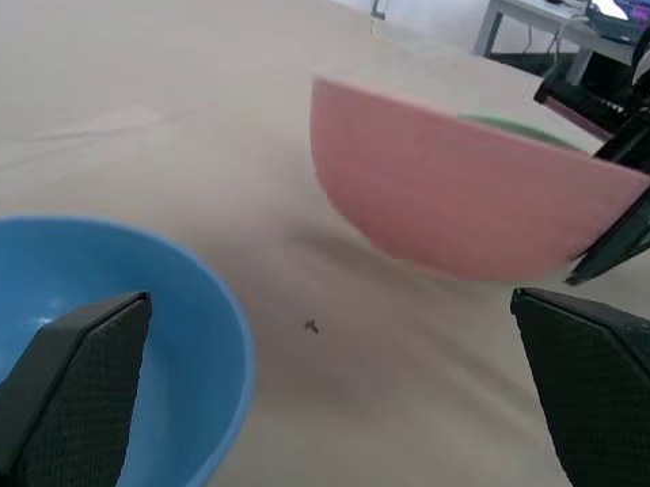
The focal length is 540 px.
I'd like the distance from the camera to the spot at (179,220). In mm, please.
297 millimeters
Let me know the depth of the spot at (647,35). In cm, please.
26.6 centimeters
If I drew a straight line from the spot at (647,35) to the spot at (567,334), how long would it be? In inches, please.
9.5 inches
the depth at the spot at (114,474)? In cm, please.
7.8 centimeters
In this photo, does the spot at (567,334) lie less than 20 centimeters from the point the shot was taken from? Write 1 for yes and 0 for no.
1
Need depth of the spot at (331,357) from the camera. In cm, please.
23.6 centimeters
